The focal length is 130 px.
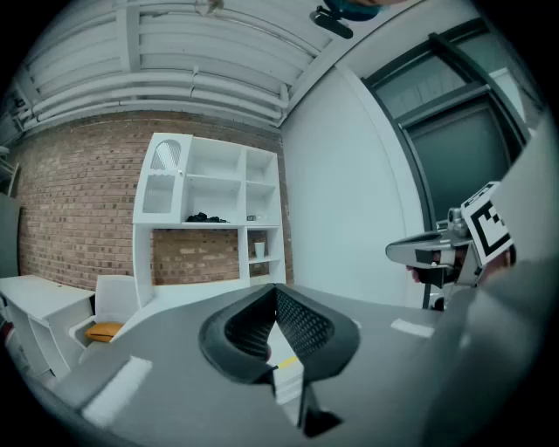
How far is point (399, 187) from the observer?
57.5cm

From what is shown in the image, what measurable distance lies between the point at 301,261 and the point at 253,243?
0.520 m

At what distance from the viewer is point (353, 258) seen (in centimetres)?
83.9

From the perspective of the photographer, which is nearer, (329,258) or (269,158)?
(329,258)

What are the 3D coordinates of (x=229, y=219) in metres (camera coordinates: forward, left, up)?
(1.057, 0.408, 0.018)

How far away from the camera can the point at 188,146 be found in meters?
0.729

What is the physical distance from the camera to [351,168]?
2.784ft

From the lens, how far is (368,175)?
749mm

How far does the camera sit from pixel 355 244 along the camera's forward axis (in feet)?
2.737

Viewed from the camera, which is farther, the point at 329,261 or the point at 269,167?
the point at 269,167

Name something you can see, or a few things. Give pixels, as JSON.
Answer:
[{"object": "yellow handle", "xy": [287, 359]}]

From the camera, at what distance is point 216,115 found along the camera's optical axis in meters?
1.182

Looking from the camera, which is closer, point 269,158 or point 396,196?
point 396,196

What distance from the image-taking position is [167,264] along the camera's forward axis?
81.8 cm

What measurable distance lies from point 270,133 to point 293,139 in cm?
37.1

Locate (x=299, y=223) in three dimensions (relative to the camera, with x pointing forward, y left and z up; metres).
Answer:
(1.346, -0.215, -0.023)

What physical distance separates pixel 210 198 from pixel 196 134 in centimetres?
75.1

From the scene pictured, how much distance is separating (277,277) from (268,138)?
5.258 ft
